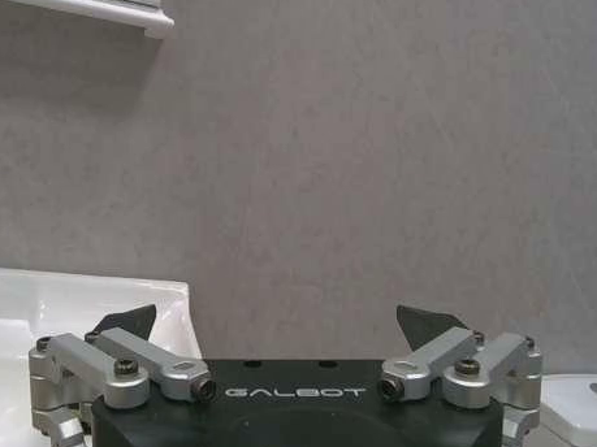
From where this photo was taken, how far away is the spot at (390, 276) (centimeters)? Somewhere near 93.1 centimeters.
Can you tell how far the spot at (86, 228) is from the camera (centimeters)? Maybe 73.3 centimeters.
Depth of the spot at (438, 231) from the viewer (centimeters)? The depth is 94.2 centimeters.
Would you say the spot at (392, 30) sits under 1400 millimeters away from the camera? yep
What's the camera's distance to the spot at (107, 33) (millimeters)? I'd say 679 millimeters.
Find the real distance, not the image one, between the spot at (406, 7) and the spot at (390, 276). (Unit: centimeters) Straight line: 45.7 centimeters.
